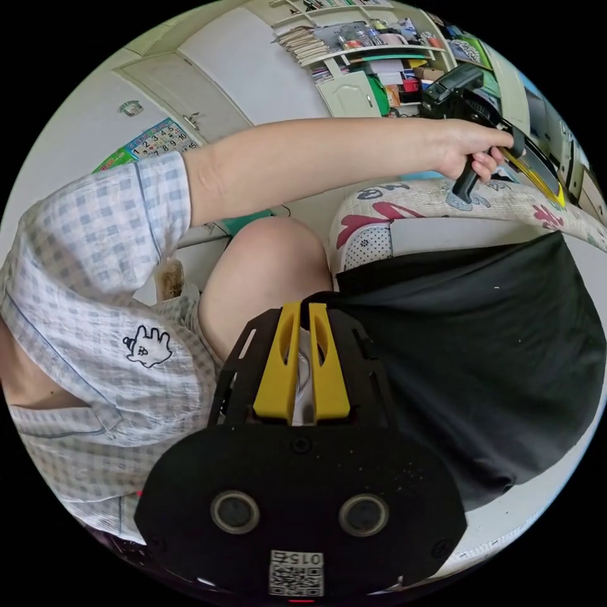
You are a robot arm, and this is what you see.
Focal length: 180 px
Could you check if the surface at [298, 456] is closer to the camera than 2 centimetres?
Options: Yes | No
No
